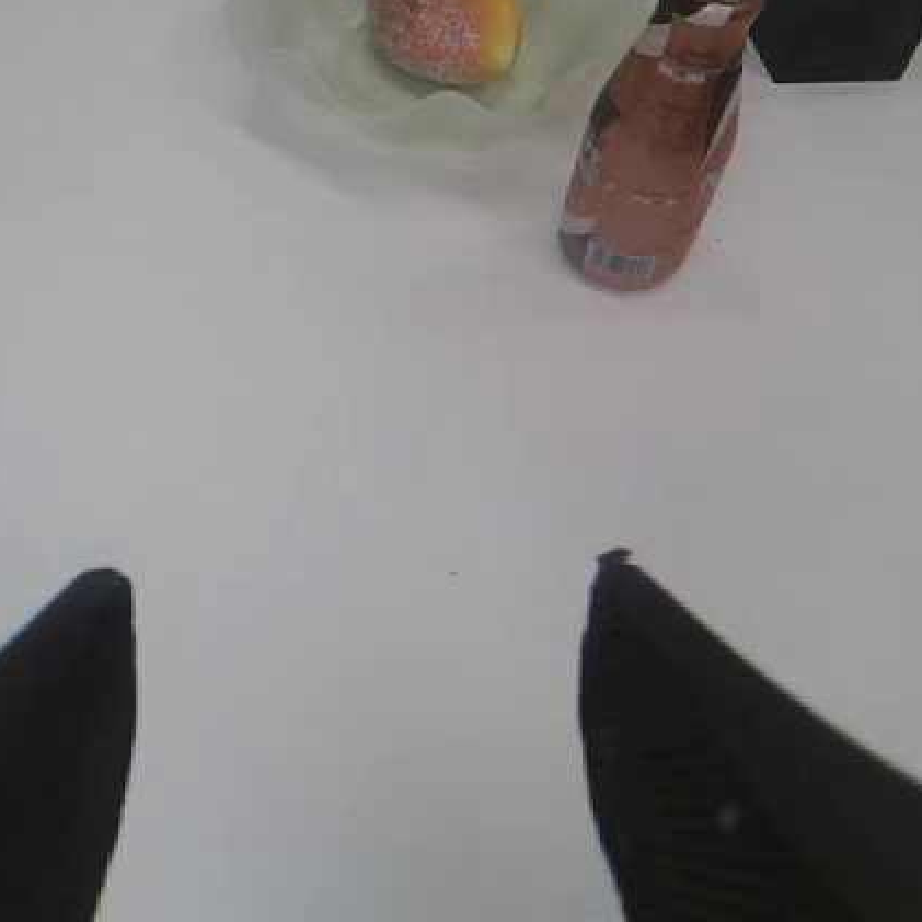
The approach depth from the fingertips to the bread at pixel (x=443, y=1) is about 42.9 cm.
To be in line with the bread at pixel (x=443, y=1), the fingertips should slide 4.3 cm right.
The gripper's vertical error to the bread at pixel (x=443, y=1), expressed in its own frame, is 4.8 cm up.
